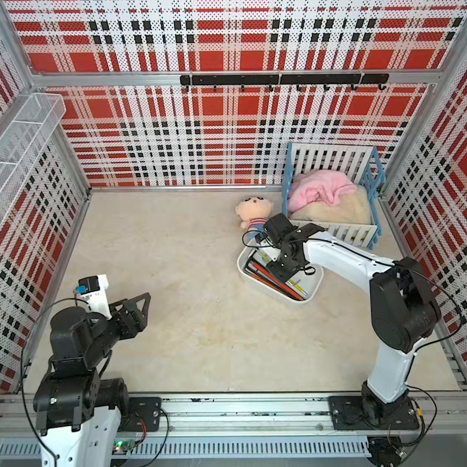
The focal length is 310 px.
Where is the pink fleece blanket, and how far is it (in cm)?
(308, 185), 100.9 cm
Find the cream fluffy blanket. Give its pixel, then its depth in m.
(308, 189), 1.021 m
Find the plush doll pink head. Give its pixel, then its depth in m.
(256, 207), 1.067 m
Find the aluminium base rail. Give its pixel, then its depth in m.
(164, 431), 0.723 m
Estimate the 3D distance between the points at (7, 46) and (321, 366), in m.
1.180
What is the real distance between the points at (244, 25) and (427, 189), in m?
0.762
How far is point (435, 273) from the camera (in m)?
0.982
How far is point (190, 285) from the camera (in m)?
0.976
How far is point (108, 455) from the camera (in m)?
0.593
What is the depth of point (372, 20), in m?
0.817
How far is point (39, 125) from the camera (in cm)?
79.8
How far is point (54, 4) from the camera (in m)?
0.785
